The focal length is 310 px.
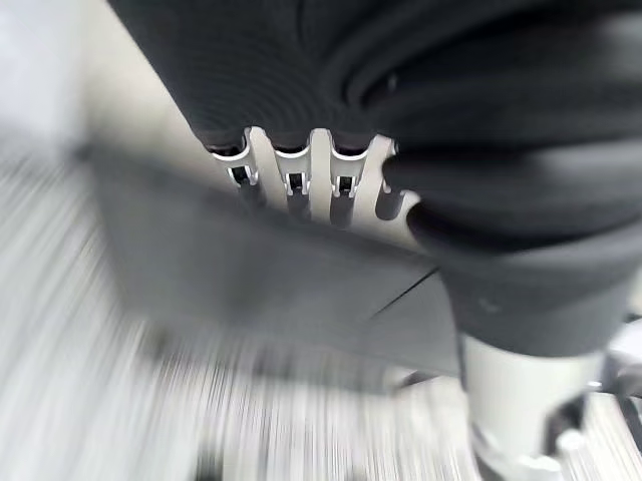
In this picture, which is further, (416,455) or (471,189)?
(416,455)

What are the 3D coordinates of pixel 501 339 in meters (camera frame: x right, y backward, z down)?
(0.050, -0.090, 0.023)

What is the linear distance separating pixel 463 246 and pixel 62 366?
0.922 metres

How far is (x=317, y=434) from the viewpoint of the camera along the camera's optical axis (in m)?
0.791

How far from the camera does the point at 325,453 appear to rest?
30.24 inches

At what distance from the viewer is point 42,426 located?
24.53 inches

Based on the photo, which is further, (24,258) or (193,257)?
(24,258)

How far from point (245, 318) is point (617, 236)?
0.508 meters

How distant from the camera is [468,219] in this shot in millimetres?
65

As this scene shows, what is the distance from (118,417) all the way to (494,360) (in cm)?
82.7

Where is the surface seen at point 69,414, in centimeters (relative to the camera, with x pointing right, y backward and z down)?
(-53.7, -65.1, 32.6)

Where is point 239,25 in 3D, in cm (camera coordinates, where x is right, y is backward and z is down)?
(-1.5, -5.5, -4.0)

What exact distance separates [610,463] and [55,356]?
1641 mm

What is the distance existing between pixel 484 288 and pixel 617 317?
2.5 centimetres

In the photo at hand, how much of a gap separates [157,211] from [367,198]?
0.231m

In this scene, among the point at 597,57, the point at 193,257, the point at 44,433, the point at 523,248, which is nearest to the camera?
the point at 597,57

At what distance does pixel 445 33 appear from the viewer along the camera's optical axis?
0.048m

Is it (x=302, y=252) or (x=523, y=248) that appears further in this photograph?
(x=302, y=252)

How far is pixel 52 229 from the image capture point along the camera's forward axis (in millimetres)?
911

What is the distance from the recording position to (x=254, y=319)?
1.709ft

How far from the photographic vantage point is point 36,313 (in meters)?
0.756

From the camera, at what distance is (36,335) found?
72.5cm

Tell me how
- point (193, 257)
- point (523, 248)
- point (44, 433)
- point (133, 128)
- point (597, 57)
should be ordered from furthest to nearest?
point (44, 433) > point (193, 257) > point (133, 128) > point (523, 248) > point (597, 57)
